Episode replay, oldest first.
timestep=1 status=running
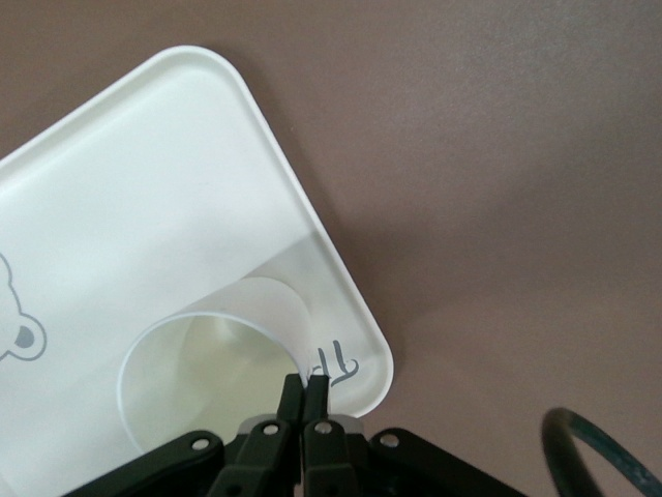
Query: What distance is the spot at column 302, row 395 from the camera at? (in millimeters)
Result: approximately 143 mm
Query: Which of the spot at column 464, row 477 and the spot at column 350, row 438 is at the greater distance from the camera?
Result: the spot at column 350, row 438
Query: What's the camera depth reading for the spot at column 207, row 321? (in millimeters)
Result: approximately 216 mm
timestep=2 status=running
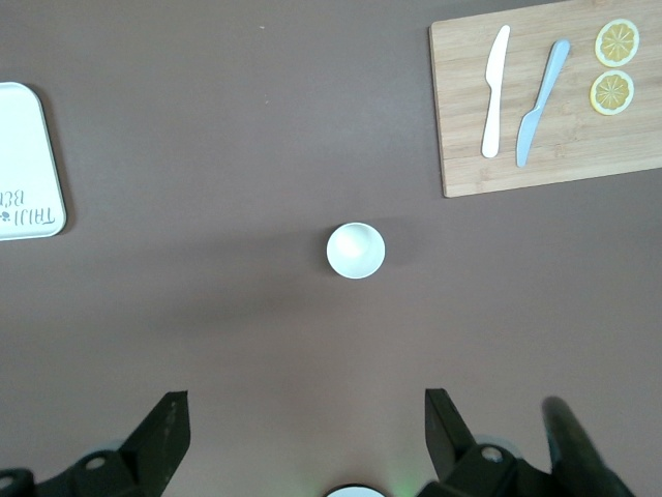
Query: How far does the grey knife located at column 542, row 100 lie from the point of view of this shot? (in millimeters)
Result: approximately 555 mm
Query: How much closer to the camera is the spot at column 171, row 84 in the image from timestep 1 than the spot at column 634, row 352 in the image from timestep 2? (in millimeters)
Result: 435 mm
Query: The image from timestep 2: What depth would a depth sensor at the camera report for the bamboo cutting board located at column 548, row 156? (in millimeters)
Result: approximately 572 mm
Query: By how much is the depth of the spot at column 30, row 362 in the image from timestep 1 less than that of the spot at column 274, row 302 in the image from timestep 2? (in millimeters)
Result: 382 mm
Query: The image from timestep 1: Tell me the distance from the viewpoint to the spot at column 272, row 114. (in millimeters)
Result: approximately 212 mm
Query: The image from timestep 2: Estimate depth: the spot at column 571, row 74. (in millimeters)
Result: approximately 549 mm
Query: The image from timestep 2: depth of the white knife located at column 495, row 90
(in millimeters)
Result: approximately 555 mm
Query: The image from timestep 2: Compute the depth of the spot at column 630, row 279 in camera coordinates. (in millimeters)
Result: approximately 618 mm
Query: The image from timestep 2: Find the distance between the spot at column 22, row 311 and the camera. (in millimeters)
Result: approximately 633 mm
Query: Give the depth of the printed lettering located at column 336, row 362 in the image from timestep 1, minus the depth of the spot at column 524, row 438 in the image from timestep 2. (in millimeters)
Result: -444 mm
